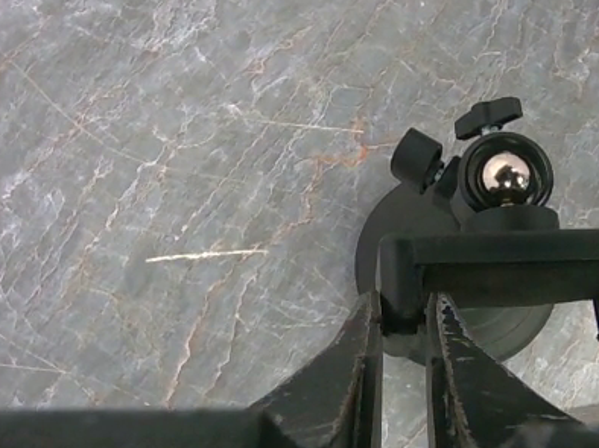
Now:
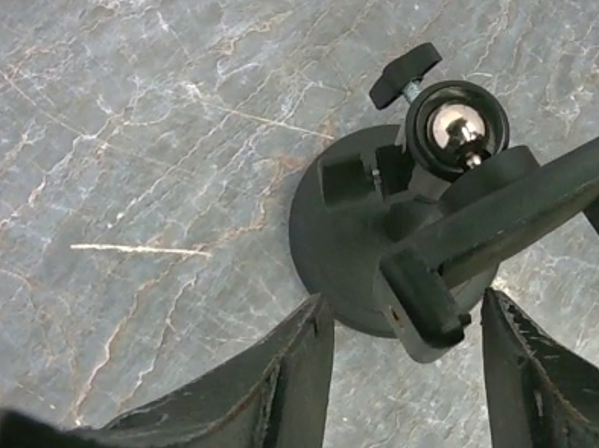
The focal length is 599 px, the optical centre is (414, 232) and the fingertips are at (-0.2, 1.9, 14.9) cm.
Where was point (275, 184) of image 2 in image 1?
[317, 180]
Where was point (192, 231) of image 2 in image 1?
[248, 233]
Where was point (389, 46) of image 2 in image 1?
[402, 42]
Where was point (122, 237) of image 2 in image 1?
[188, 246]
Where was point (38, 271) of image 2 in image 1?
[121, 285]
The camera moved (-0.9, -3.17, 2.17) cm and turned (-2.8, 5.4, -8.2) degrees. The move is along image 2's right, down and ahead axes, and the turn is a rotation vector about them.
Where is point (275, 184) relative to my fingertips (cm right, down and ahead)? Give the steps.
Match in image 1: (317, 180)
Lens distortion: small
With the camera's turn undone = (317, 180) rotated by (2.8, -5.4, 8.2) degrees = (268, 131)
Disparity in y = 131 - 184 = -53 px
Pixels from centre = 131 - 232 = -101 px
Depth = (focal length * move down - pixels from centre * move ahead) / disparity = (599 * (-3.17) - (-101) * 2.17) / (-53) = (-1898.83 - (-219.17)) / (-53) = -1679.66 / (-53) = 31.7 cm
Right of the camera = (x - centre x) * depth / focal length = (275 - 414) * 31.7 / 599 = -7.4 cm
Down from the camera = (y - centre y) * depth / focal length = (184 - 232) * 31.7 / 599 = -2.5 cm
From the fingertips = (right, down, depth) - fingertips = (-7.4, -2.5, 31.7) - (-0.2, 1.9, 14.9) = (-7.2, -4.4, 16.8) cm
Is that point where the fingertips would close? no
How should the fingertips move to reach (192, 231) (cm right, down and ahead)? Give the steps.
Match in image 1: (248, 233)
Lens distortion: small
With the camera's turn undone = (248, 233) rotated by (2.8, -5.4, 8.2) degrees = (189, 175)
Disparity in y = 175 - 231 = -56 px
Pixels from centre = 175 - 232 = -57 px
Depth = (focal length * move down - pixels from centre * move ahead) / disparity = (599 * (-3.17) - (-57) * 2.17) / (-56) = (-1898.83 - (-123.69)) / (-56) = -1775.14 / (-56) = 31.7 cm
Right of the camera = (x - centre x) * depth / focal length = (192 - 414) * 31.7 / 599 = -11.7 cm
Down from the camera = (y - centre y) * depth / focal length = (231 - 232) * 31.7 / 599 = -0.1 cm
From the fingertips = (right, down, depth) - fingertips = (-11.7, -0.1, 31.7) - (-0.2, 1.9, 14.9) = (-11.5, -2.0, 16.8) cm
Is that point where the fingertips would close? no
